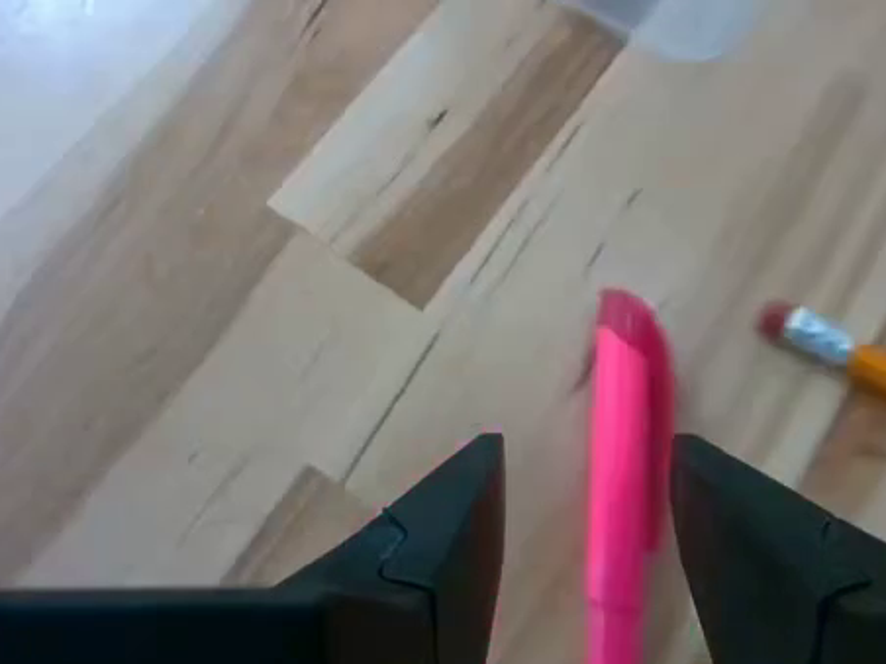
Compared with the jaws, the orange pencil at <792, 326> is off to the right.
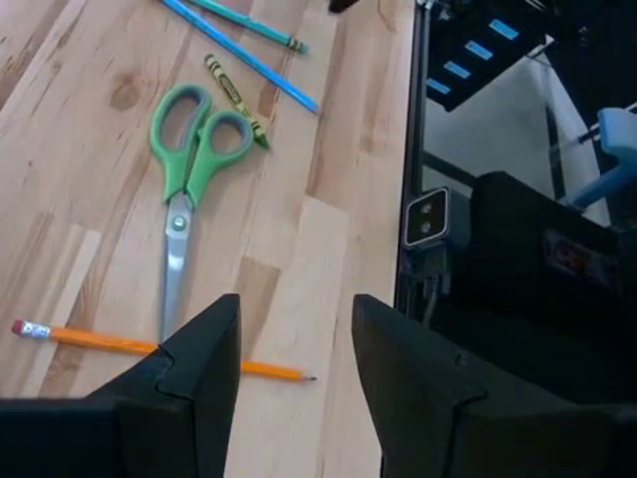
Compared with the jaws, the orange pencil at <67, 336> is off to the left.
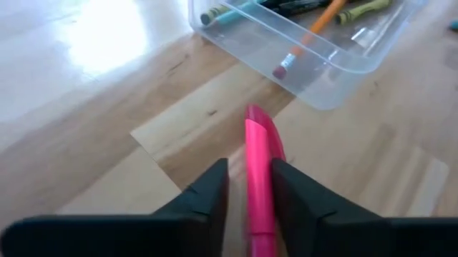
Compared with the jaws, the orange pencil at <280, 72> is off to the right.
